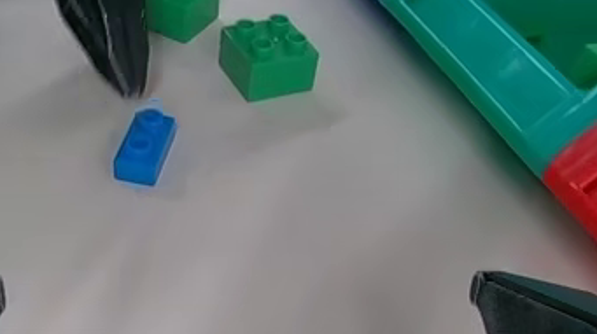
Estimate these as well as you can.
If this photo were rotated a quarter turn counterclockwise, would the small blue brick located at (146, 144) end up above or below the green block located at (266, 58)?
Below
To set a block down between the green block located at (266, 58) and the small blue brick located at (146, 144) in the image, which side of the small blue brick located at (146, 144) should it go on, right or left?
Right
